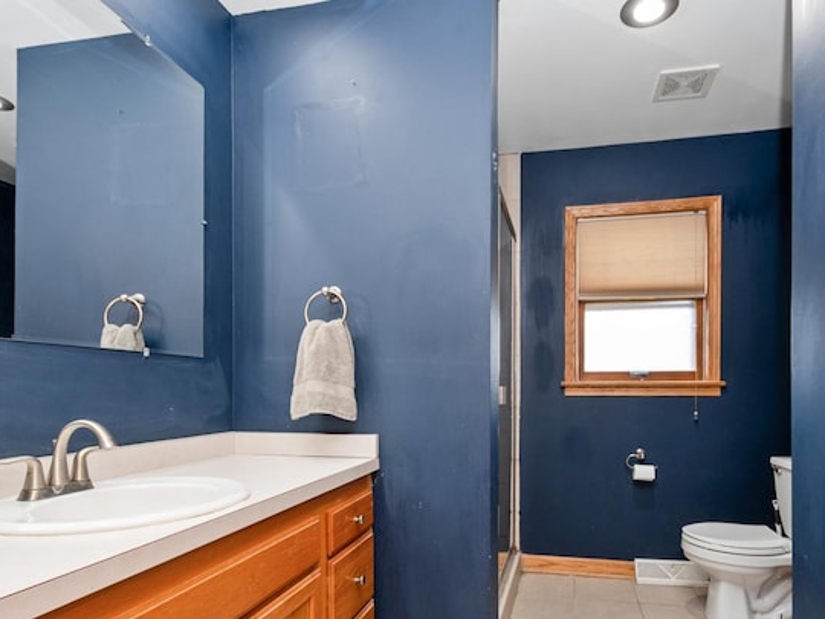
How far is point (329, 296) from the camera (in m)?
1.989
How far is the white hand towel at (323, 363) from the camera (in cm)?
183.9
